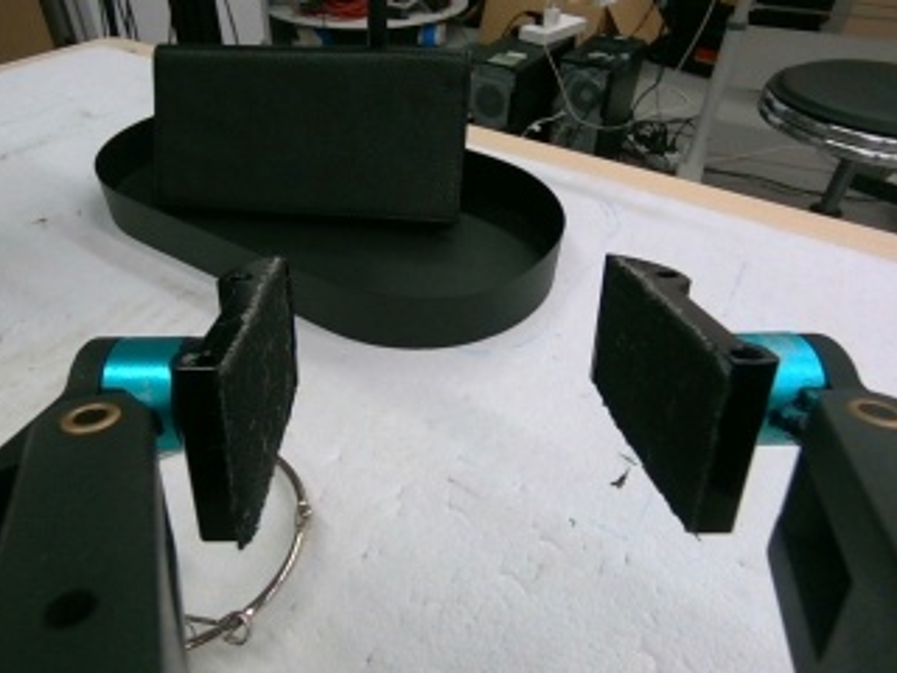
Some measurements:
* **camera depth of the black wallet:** 0.349 m
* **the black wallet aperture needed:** 0.092 m
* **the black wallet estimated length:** 0.183 m
